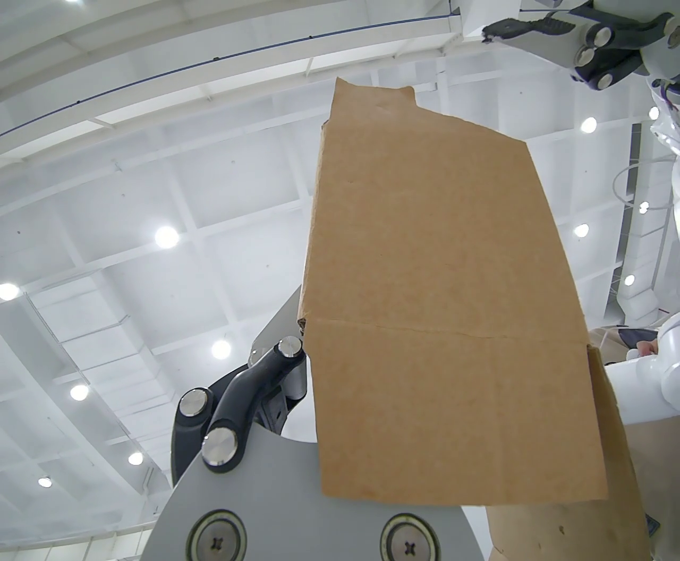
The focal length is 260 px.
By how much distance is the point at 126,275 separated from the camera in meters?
3.152

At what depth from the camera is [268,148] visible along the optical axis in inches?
107.98

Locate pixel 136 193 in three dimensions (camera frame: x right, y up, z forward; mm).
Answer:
(-2056, 925, 2771)

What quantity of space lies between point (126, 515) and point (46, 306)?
381.5 cm

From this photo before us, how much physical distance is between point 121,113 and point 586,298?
635.1cm

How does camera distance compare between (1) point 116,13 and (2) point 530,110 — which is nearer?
(1) point 116,13

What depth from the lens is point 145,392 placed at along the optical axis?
3665 mm

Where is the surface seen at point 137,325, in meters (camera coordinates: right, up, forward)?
(-2.503, -0.656, 3.441)

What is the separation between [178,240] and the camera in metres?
3.044

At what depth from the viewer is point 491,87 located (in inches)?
109.41

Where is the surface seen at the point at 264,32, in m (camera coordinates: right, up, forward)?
(-0.531, 2.275, 2.223)

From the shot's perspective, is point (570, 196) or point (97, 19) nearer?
point (97, 19)

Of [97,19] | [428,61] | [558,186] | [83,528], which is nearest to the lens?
[97,19]

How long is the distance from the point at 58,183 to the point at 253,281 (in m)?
2.344

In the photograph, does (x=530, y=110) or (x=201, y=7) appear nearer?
(x=201, y=7)

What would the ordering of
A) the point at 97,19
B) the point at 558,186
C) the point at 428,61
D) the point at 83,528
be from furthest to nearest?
1. the point at 83,528
2. the point at 558,186
3. the point at 428,61
4. the point at 97,19

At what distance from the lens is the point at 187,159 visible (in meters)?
2.681

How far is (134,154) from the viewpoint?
2.610m

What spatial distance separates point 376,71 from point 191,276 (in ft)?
10.697

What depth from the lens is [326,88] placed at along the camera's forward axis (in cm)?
259.0

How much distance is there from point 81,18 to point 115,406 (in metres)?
4.591

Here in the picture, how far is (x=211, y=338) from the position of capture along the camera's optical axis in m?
3.716

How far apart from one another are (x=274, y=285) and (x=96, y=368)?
2644 millimetres
